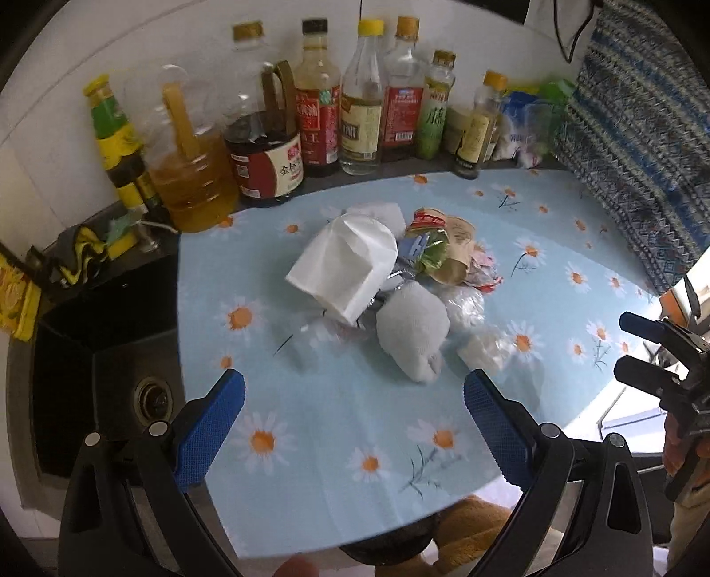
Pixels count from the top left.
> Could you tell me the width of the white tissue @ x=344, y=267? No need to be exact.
Something like 7 centimeters.
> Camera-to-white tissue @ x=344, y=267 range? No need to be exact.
Roughly 22 centimeters.
